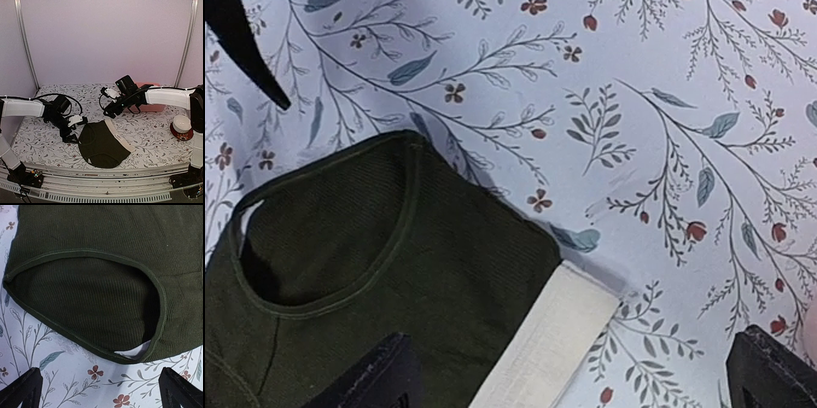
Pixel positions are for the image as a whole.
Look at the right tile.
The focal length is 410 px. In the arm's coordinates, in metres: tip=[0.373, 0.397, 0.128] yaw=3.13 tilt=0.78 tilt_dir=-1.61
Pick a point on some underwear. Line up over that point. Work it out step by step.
Underwear: at (362, 281)
Going straight down, the gripper lands at: (568, 320)
Gap right in the image ≈ -0.113 m
Gap up in the image ≈ 0.016 m
Image right, in the arm's axes = (cos(yaw), sin(yaw)) = (cos(3.13), sin(3.13)) = (-1.000, 0.012)
Image up, in the arm's axes = (-sin(yaw), cos(yaw)) = (-0.012, -1.000)
Move = gap right · image right + gap up · image up = -0.113 · (-1.000, 0.012) + 0.016 · (-0.012, -1.000) = (0.113, -0.017) m
Target = tip + move = (0.373, 0.397) + (0.113, -0.017) = (0.486, 0.380) m
Length of the move = √(0.113² + (-0.017)²) = 0.114 m
Lined up already (within 0.02 m)? 0.114 ≥ 0.02, so no
